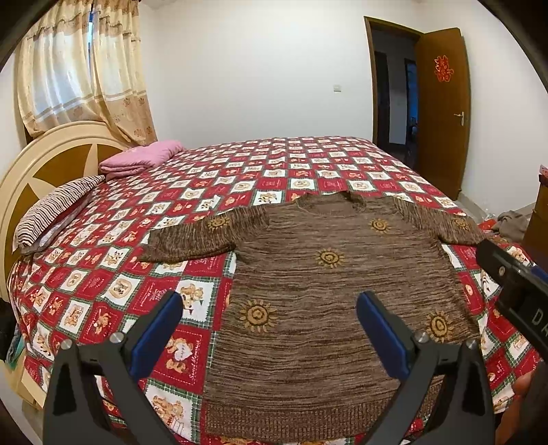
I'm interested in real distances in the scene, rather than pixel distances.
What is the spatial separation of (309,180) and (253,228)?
1.021 ft

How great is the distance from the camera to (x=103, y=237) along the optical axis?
50.1 cm

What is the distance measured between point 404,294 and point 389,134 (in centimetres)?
450.2

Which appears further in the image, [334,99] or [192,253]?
[334,99]

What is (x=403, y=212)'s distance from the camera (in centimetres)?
43.0

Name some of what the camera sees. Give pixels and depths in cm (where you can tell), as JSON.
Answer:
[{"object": "striped pillow", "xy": [58, 205]}, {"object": "folded pink blanket", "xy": [140, 157], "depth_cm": 114.8}, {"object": "small brown knit sweater", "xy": [319, 294], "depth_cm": 29.7}, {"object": "headboard", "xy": [41, 161]}]

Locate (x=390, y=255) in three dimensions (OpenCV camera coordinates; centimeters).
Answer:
(22.9, 4.1, 34.1)

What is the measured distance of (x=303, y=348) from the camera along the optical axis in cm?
23.3

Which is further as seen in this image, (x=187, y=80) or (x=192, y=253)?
(x=187, y=80)

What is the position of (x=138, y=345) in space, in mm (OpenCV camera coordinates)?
(-50, 43, 62)

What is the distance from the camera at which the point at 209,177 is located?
32.98 inches

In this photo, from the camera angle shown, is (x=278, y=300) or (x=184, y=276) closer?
(x=278, y=300)

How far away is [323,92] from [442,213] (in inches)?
83.64

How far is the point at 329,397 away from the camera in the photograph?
17.9cm

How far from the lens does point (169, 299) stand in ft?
0.311

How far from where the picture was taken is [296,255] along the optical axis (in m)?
0.372

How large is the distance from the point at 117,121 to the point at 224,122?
117.6 cm

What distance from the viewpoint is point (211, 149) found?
1.374 metres
